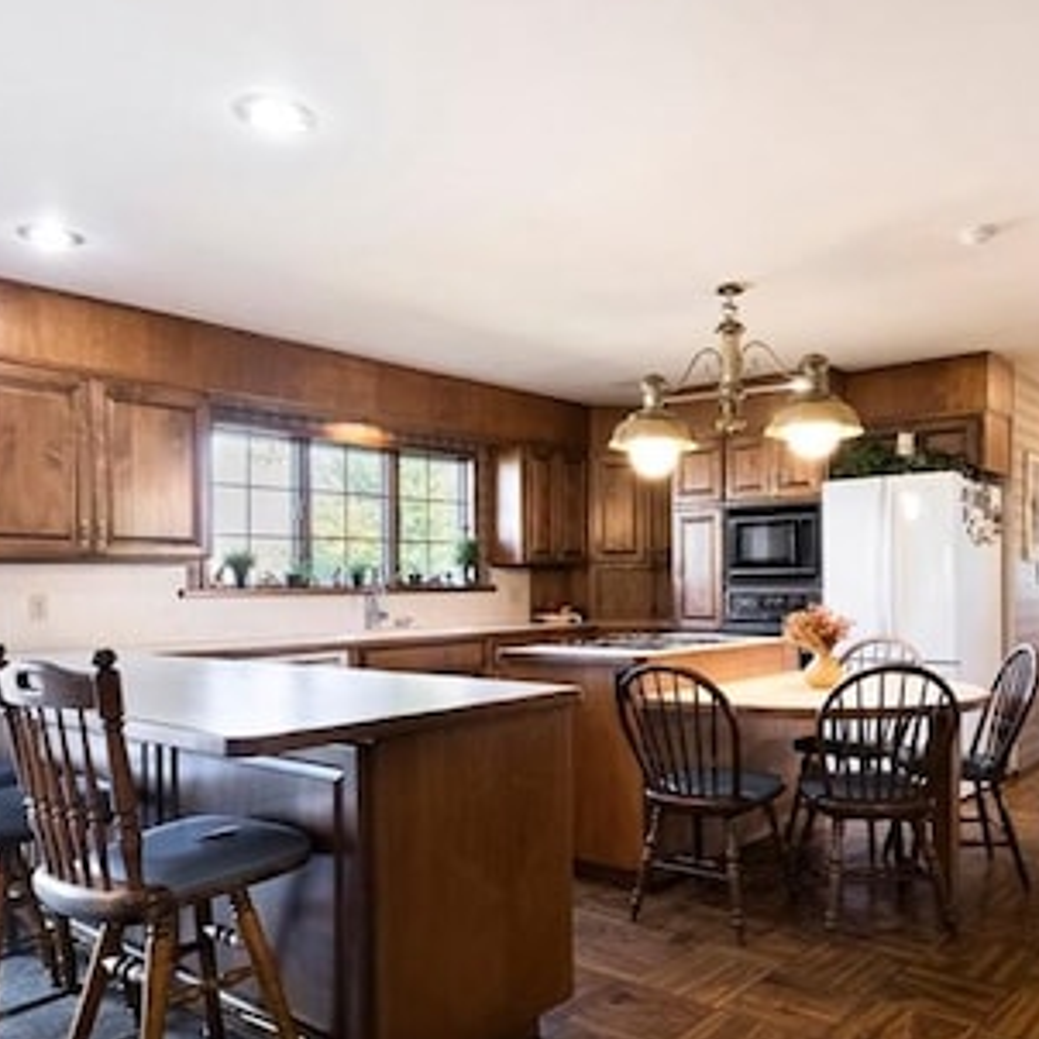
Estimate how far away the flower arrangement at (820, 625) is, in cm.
374.4
